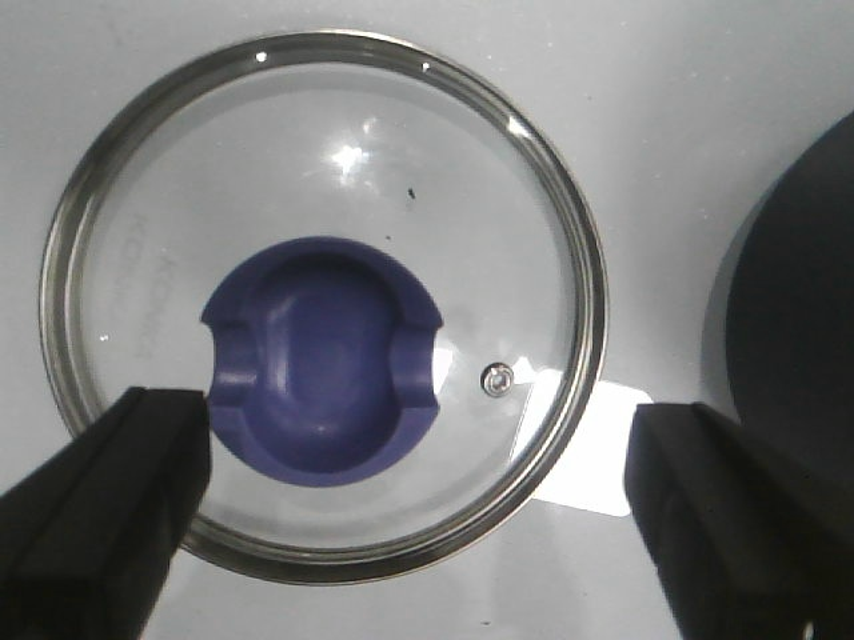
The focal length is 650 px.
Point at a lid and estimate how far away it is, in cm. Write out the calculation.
Position in the image: (322, 210)
Edge pixels: (130, 104), (522, 500)
Size in pixels = sqrt((522 - 130)**2 + (500 - 104)**2) = 557 px
Actual size ~ 17.6 cm
Distance = focal length * actual size / size in pixels = 650 * 17.6 / 557 = 20.5 cm
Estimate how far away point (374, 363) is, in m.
0.166
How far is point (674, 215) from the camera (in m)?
0.215
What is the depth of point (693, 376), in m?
0.223
